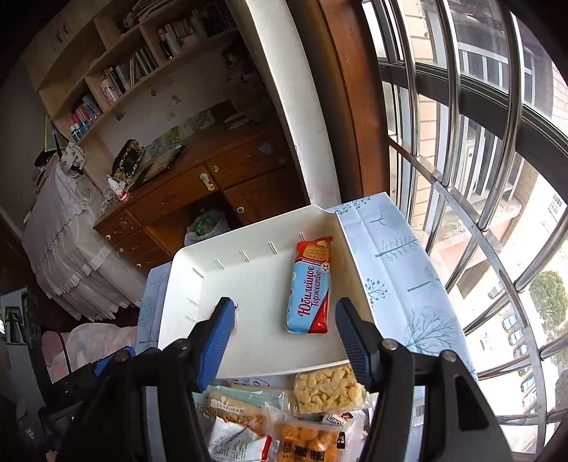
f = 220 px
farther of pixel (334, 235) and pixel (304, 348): Pixel (334, 235)
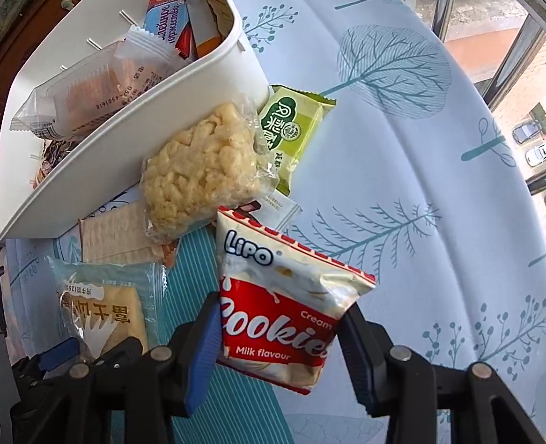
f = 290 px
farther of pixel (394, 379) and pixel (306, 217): Pixel (306, 217)
